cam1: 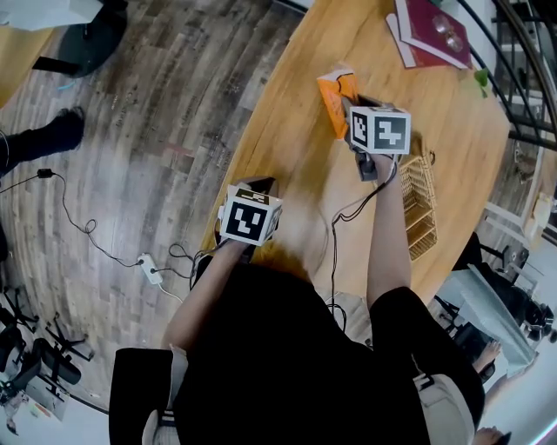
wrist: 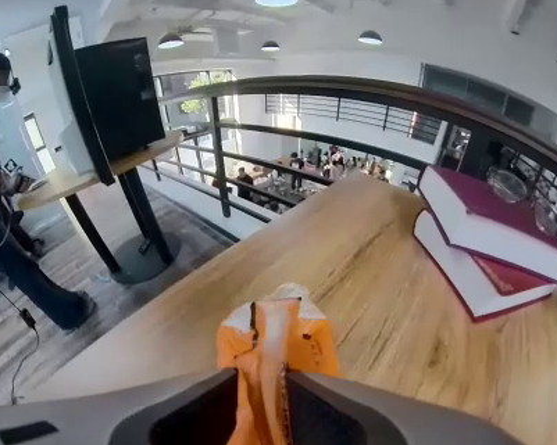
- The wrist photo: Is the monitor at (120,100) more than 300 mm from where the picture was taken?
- yes
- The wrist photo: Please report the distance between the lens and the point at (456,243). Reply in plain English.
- The z-distance from the camera to the point at (456,243) is 211 mm.
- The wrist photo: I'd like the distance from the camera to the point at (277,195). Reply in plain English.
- Judging by eye, the point at (277,195) is 1182 mm from the camera.
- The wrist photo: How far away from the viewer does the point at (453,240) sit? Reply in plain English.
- The z-distance from the camera to the point at (453,240) is 212 mm.
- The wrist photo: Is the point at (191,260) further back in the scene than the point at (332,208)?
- yes
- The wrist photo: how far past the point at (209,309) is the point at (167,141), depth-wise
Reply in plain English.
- The camera's distance to the point at (167,141) is greater than its distance to the point at (209,309) by 727 mm.
